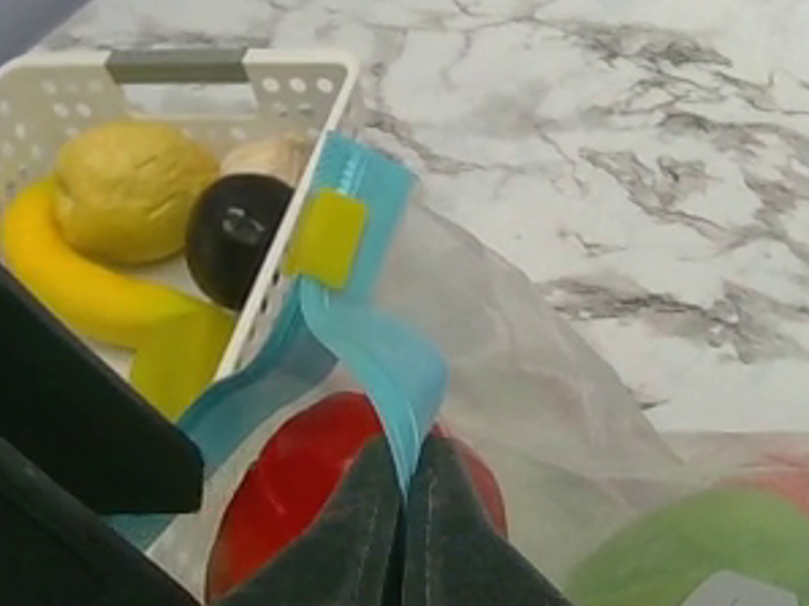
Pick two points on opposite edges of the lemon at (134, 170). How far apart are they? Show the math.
Physical size ≈ 7.3 cm
Opposite edges: (95, 256), (156, 123)
Size in pixels = √((156 − 95)² + (256 − 123)²) = 146 px
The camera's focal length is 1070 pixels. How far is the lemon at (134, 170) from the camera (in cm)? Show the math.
Distance from the camera = focal length × physical size ÷ size in pixels = 1070 × 7.3 ÷ 146 = 53.5 cm
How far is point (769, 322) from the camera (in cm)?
47.0
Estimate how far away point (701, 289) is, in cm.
48.8
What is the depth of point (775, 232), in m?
0.501
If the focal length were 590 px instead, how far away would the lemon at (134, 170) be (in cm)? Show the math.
Distance from the camera = focal length × physical size ÷ size in pixels = 590 × 7.3 ÷ 146 = 29.5 cm
